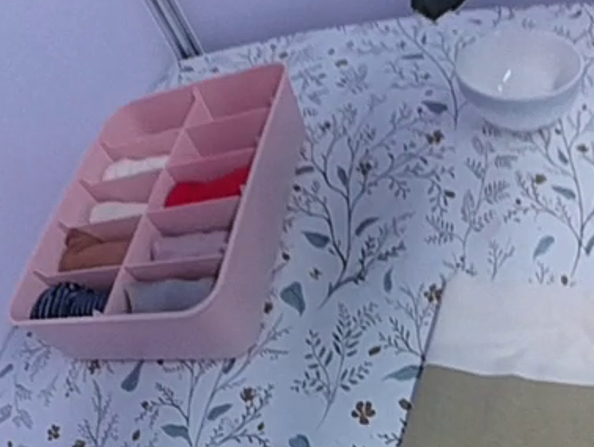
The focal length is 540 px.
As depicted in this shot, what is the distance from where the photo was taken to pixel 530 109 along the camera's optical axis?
1.356ft

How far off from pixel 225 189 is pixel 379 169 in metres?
0.146

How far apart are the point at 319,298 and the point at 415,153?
0.175 meters

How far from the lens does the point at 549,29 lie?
568mm

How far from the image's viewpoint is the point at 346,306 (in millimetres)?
411

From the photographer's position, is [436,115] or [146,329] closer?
[146,329]

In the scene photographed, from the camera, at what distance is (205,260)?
40.6 centimetres

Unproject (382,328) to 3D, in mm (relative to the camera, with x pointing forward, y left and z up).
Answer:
(387, -63, -77)

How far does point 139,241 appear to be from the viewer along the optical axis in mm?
458

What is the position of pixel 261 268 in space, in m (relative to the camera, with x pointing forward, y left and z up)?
(0.434, 0.029, -0.036)

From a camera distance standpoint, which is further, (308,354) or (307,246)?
(307,246)

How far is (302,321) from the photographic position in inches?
16.45

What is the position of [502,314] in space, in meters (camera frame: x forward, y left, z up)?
(0.358, -0.146, -0.063)

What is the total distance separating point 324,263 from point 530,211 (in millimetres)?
177

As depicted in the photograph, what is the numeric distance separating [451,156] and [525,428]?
26.3 cm

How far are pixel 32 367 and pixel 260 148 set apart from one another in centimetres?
32.8

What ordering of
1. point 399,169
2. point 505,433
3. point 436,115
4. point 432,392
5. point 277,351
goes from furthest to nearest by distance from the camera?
point 436,115
point 399,169
point 277,351
point 432,392
point 505,433

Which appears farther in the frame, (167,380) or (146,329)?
(167,380)

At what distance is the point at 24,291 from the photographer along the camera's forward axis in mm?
459

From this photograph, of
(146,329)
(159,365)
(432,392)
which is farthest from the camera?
(159,365)

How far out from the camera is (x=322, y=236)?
0.470 meters

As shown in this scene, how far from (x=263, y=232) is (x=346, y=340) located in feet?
0.372

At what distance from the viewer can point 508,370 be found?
32.7 centimetres
